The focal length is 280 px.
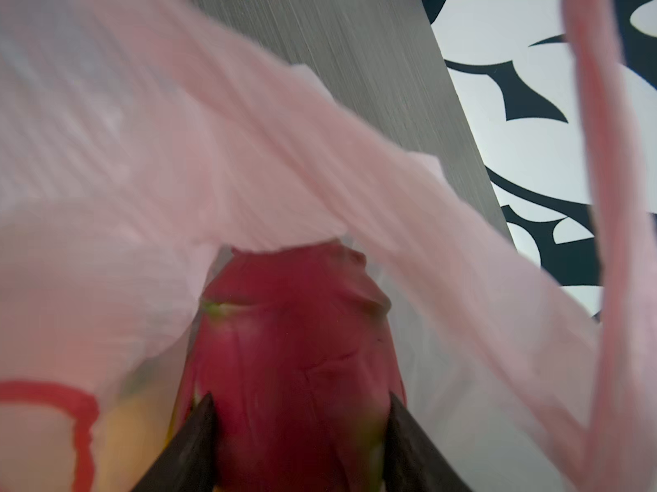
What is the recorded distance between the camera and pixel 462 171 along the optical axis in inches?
14.08

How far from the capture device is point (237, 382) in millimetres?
73

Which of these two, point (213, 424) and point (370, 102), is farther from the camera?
point (370, 102)

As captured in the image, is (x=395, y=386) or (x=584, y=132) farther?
(x=584, y=132)

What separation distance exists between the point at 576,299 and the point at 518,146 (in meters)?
0.203

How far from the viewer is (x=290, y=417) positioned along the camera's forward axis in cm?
6.9

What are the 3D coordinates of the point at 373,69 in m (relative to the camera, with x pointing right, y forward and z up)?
(0.046, 0.303, 0.177)

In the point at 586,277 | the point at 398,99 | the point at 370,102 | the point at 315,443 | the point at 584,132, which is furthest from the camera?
the point at 586,277

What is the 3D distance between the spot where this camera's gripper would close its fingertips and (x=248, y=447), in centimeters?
2.6

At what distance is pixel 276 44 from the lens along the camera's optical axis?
237mm

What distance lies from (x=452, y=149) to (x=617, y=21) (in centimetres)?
17.0

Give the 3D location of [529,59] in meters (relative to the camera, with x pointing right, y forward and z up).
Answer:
(0.235, 0.359, 0.208)

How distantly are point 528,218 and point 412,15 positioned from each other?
0.294 metres

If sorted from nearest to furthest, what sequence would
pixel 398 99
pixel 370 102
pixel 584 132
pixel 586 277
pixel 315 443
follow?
pixel 315 443, pixel 370 102, pixel 398 99, pixel 584 132, pixel 586 277

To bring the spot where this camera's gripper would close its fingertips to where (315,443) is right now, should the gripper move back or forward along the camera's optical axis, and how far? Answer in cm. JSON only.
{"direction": "back", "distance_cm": 2.5}

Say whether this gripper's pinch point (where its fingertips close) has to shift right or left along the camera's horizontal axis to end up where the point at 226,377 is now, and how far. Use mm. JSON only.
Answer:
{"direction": "left", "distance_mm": 17}

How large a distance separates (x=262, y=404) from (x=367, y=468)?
31 millimetres

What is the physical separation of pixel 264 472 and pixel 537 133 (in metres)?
0.451

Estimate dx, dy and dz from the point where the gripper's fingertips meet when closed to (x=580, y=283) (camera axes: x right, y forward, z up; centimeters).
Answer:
(33.2, 29.9, 0.6)

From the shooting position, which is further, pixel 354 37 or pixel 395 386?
pixel 354 37

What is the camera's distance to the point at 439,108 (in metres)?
0.357

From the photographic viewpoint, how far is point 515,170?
40.2cm

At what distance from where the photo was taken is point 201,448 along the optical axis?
2.80 inches

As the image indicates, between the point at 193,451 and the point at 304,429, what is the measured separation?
0.094ft

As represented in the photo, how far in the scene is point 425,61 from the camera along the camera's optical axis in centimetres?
36.1

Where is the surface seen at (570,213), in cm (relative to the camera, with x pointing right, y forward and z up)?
(29.6, 37.7, 3.8)

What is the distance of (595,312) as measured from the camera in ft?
1.276
